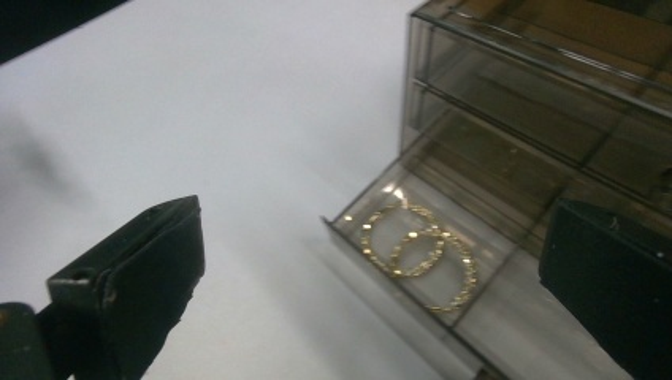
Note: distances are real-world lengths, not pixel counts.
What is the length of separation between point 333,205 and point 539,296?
121 millimetres

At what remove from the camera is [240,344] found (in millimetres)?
177

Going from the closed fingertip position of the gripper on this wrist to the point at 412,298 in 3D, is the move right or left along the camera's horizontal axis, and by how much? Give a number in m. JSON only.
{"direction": "right", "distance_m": 0.025}

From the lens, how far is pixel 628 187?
0.397 ft

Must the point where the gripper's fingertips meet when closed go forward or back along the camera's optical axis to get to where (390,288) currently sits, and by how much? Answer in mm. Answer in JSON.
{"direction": "forward", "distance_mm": 59}

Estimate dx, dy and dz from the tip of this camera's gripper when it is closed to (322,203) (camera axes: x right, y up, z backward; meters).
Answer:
(-0.017, -0.002, -0.104)

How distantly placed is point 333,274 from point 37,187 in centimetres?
22.9

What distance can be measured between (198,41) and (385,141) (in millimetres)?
215

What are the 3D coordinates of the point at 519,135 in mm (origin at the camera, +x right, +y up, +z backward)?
(76, 22, -141)

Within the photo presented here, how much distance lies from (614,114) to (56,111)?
37.9 centimetres

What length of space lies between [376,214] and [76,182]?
0.217 metres

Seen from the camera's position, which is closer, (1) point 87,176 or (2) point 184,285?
(2) point 184,285

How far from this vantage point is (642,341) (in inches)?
2.47

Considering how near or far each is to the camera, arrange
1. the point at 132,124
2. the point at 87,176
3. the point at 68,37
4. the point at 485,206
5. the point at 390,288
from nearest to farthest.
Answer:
the point at 390,288
the point at 485,206
the point at 87,176
the point at 132,124
the point at 68,37

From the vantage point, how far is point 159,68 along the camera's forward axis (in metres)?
0.308

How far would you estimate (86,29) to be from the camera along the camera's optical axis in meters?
0.360

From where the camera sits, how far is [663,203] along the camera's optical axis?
0.380 ft

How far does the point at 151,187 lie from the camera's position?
238 mm

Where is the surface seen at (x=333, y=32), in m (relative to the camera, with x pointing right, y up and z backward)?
(-0.002, 0.141, -0.307)

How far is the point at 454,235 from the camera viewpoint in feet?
0.637

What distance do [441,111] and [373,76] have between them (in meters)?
0.120

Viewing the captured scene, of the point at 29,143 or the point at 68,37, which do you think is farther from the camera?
the point at 68,37

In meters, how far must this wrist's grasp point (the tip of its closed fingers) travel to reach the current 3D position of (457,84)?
0.076

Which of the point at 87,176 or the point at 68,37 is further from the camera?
the point at 68,37

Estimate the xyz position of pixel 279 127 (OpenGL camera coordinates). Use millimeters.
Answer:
(-41, 46, -254)

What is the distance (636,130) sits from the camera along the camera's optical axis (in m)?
0.108

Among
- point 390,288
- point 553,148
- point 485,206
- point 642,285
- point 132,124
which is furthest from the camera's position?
point 132,124
